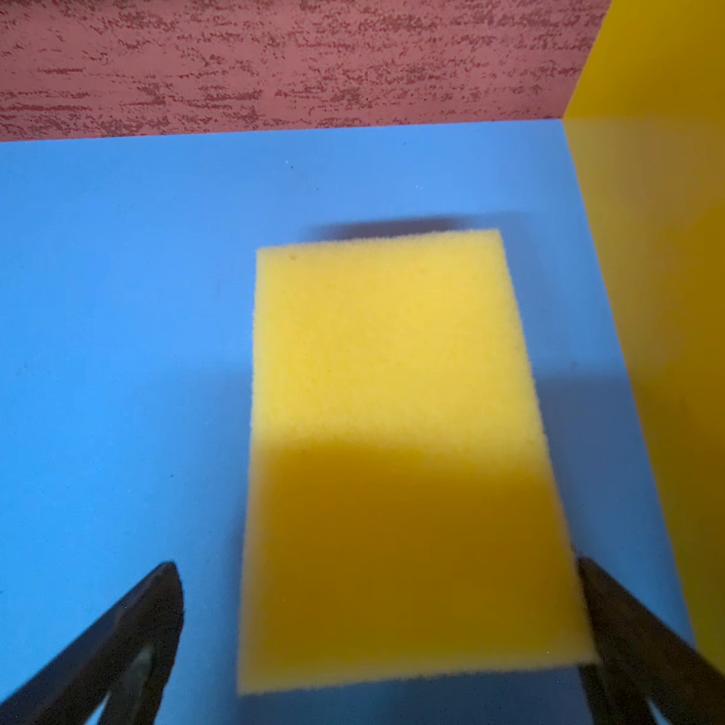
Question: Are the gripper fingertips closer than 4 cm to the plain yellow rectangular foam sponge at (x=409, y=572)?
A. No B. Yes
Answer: B.

